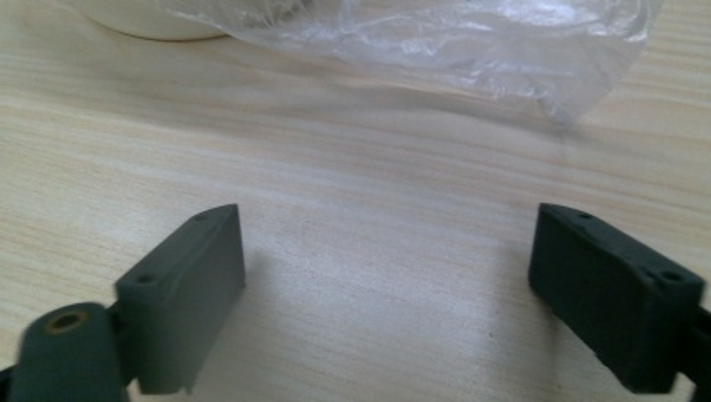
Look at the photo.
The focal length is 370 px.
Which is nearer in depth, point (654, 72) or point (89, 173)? Point (89, 173).
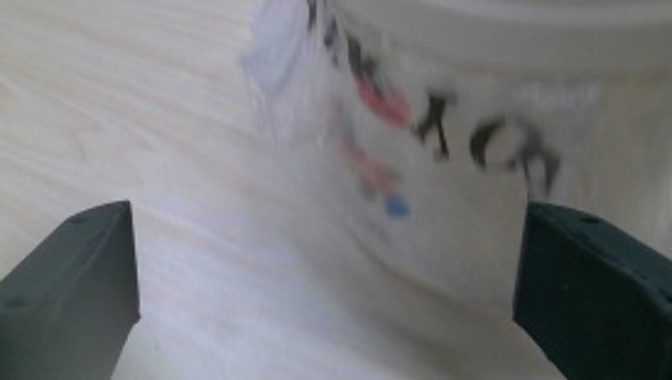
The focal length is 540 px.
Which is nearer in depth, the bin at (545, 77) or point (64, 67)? The bin at (545, 77).
